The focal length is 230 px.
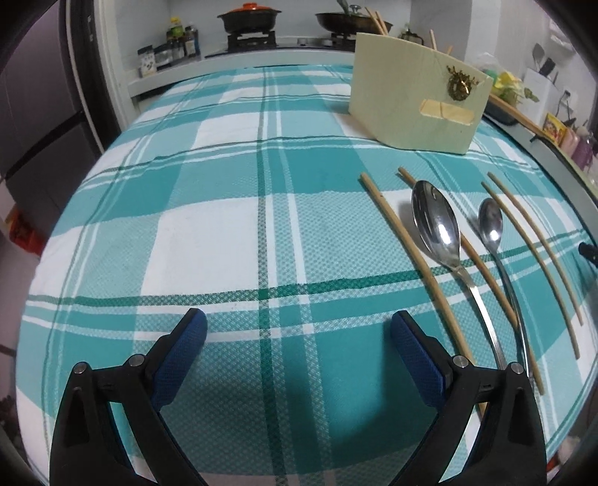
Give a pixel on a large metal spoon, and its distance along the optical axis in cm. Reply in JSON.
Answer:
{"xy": [437, 228], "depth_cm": 13.1}

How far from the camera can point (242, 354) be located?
0.332 feet

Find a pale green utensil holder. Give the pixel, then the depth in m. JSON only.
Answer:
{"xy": [415, 101], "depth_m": 0.174}

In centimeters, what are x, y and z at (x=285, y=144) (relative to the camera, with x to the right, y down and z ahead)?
(-1.2, -10.4, 21.6)

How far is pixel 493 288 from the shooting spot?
0.385 feet

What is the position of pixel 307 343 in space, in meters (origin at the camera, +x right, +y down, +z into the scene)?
(0.005, 0.046, 0.105)

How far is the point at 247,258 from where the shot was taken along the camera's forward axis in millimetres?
135

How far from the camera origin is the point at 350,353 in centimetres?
10.2

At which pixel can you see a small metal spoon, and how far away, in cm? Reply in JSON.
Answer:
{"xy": [491, 224], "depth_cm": 13.6}

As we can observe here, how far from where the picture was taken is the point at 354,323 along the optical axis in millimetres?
111

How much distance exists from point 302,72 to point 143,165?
46.6 centimetres

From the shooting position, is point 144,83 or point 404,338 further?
point 144,83

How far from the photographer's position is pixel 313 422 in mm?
81

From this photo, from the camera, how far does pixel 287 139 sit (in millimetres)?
224

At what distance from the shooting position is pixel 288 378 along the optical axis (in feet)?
0.311

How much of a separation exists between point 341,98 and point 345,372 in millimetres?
385

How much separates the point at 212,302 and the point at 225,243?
40 mm

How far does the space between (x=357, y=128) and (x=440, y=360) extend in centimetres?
26.2

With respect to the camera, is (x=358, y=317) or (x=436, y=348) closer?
(x=436, y=348)

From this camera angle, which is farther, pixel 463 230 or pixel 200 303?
pixel 463 230

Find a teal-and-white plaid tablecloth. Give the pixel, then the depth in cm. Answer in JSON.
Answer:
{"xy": [224, 209], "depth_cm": 16.0}
